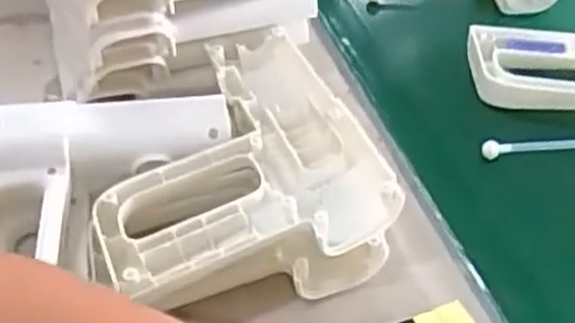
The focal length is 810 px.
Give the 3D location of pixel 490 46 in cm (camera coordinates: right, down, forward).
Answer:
(17.8, -10.1, 69.7)

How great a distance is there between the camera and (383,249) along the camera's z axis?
0.51 m

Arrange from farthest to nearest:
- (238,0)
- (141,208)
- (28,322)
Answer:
(238,0) > (141,208) > (28,322)

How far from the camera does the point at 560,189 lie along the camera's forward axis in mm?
621

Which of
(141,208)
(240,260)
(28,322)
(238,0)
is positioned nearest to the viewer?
(28,322)

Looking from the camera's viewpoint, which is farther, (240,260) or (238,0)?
(238,0)

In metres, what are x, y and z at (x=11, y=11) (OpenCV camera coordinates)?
(-0.247, -0.135, 0.739)

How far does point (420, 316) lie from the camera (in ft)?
1.65

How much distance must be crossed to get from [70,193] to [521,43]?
1.310 feet

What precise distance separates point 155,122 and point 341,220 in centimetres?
14.6

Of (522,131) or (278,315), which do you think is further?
(522,131)

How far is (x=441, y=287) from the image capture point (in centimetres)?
52.0

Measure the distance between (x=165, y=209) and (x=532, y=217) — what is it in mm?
283

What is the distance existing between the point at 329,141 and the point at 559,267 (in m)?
0.21

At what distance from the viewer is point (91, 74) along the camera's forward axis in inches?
23.37

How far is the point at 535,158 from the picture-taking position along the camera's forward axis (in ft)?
2.07

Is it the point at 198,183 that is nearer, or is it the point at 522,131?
the point at 198,183

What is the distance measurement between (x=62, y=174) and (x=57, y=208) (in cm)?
2.4

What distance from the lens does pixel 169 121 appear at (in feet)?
1.83

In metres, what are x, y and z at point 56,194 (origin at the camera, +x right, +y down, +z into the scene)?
(-0.150, 0.021, 0.536)

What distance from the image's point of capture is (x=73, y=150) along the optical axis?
537 millimetres

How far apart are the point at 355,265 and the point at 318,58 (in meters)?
0.22

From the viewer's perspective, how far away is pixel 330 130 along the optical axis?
561mm
